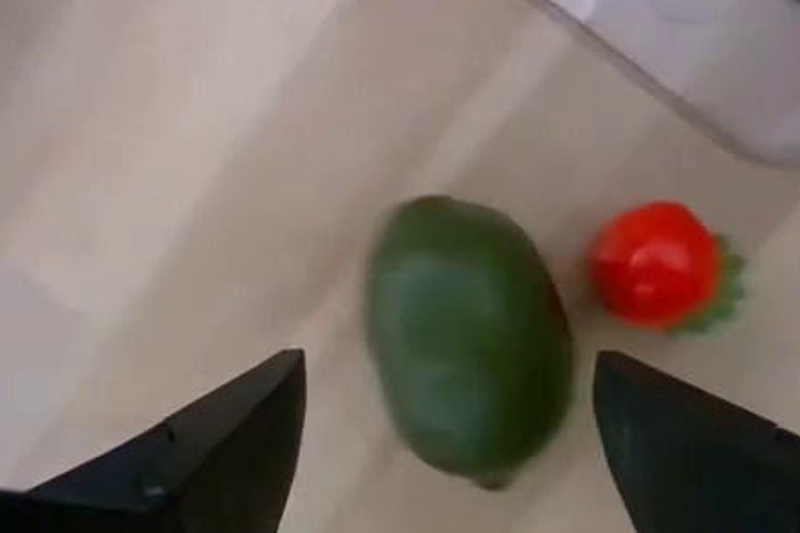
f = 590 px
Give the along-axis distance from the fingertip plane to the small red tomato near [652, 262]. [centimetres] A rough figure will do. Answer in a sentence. The small red tomato near [652, 262] lies ahead of the gripper tips, along the gripper axis, by 4 cm.
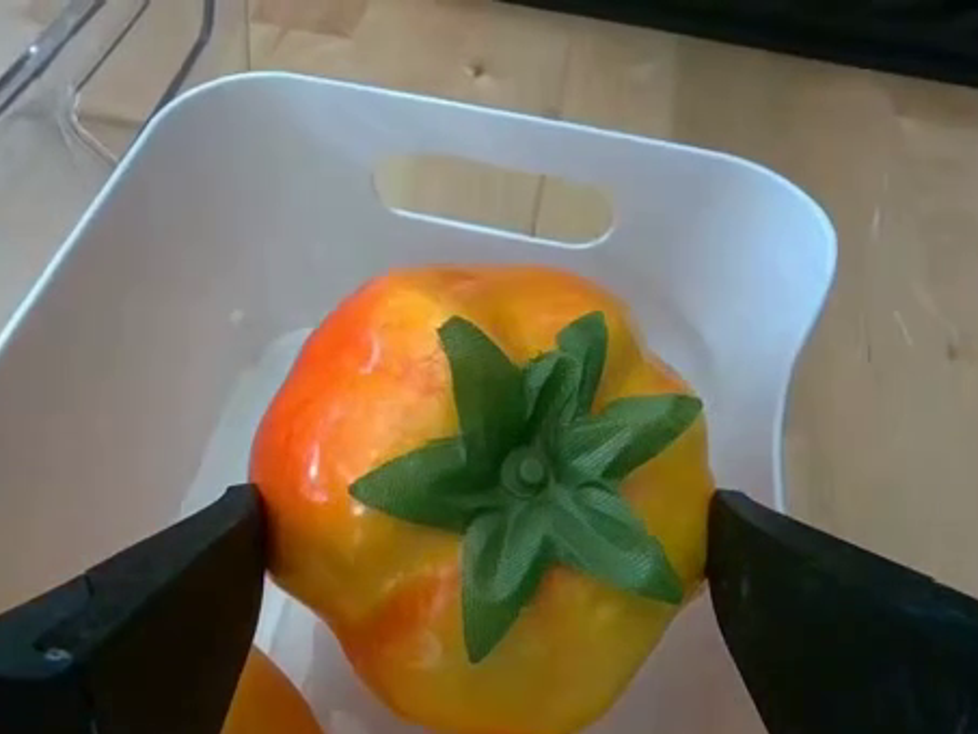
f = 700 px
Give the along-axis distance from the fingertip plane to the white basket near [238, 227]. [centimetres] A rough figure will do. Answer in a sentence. The white basket near [238, 227] lies ahead of the gripper tips, along the gripper axis, by 7 cm.
